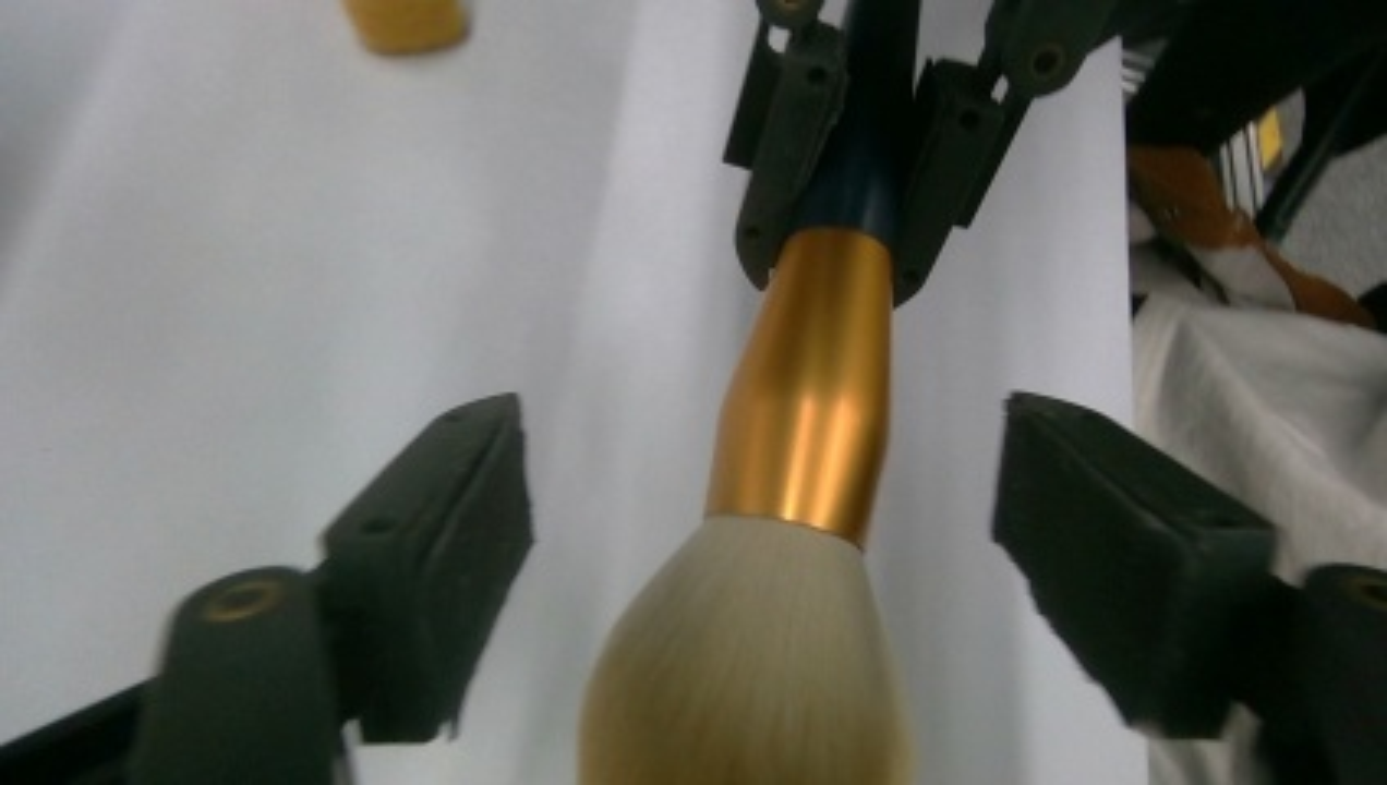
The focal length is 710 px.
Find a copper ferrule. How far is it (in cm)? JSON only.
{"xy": [806, 403], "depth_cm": 9.5}
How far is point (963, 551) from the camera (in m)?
0.193
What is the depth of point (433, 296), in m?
0.181
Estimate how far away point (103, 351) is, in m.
0.160
